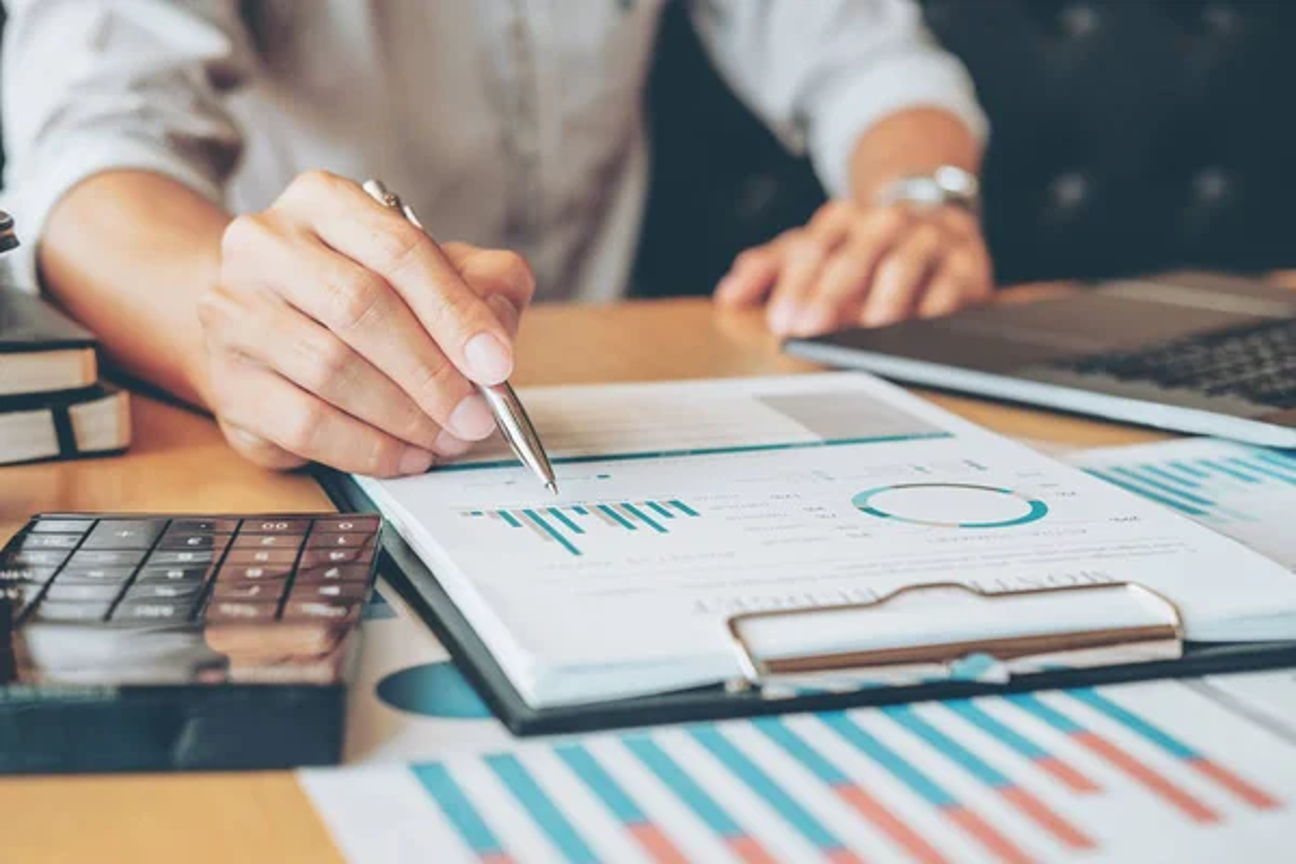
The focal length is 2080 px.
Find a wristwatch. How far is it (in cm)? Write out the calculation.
Position in the image: (934, 191)
Edges: (878, 193), (979, 189)
Apparent size = sqrt((979 - 878)**2 + (193 - 189)**2) = 101 px
True size ~ 5.6 cm
Distance from the camera = focal length * true size / apparent size = 2080 * 5.6 / 101 = 115.3 cm
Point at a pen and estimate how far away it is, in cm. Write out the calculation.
Position in the image: (493, 394)
Edges: (376, 180), (554, 493)
Apparent size = sqrt((554 - 376)**2 + (493 - 180)**2) = 360 px
True size ~ 11.3 cm
Distance from the camera = focal length * true size / apparent size = 2080 * 11.3 / 360 = 65.3 cm
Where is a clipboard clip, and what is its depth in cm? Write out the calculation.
Position in the image: (951, 638)
Edges: (735, 651), (1180, 621)
Apparent size = sqrt((1180 - 735)**2 + (651 - 621)**2) = 446 px
True size ~ 11.6 cm
Distance from the camera = focal length * true size / apparent size = 2080 * 11.6 / 446 = 54.1 cm
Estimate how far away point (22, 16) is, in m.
0.988
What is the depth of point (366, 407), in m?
0.664
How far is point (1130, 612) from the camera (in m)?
0.556
